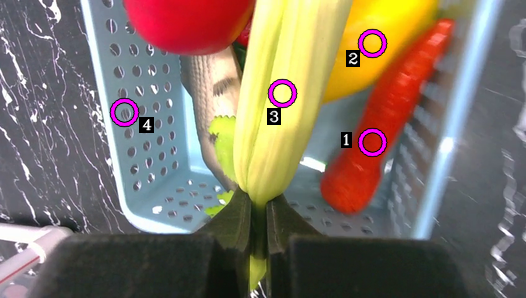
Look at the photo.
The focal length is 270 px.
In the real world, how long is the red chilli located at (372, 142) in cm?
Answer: Maybe 12.9 centimeters.
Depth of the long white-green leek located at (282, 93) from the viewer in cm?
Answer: Roughly 9.2 centimeters from the viewpoint.
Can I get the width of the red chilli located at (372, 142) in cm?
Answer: About 2.5 centimeters across.
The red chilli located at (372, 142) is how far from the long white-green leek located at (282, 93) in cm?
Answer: Straight line: 9.7 centimeters.
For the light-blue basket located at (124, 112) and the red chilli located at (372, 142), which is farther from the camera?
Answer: The light-blue basket is further away.
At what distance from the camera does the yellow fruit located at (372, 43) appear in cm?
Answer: Approximately 14.1 centimeters.
